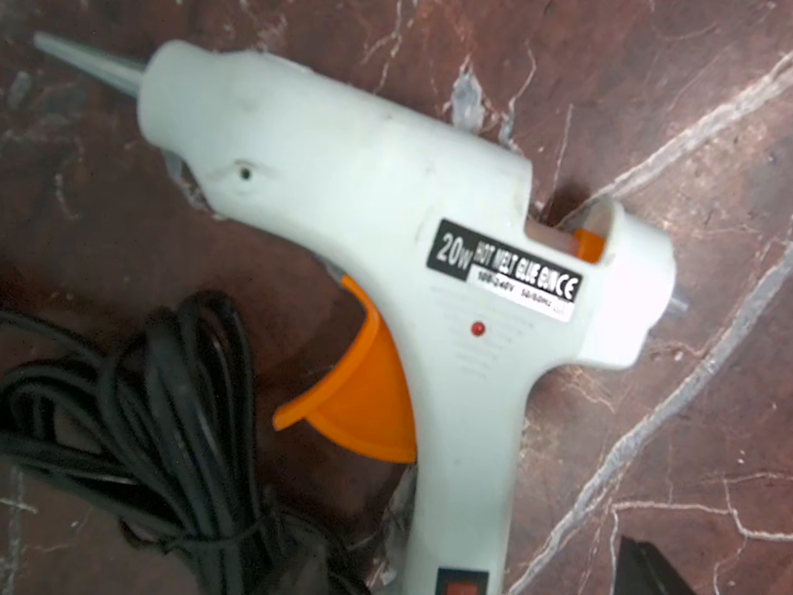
jaw tip to the orange trigger near (370, 390) distance	3.7 centimetres.
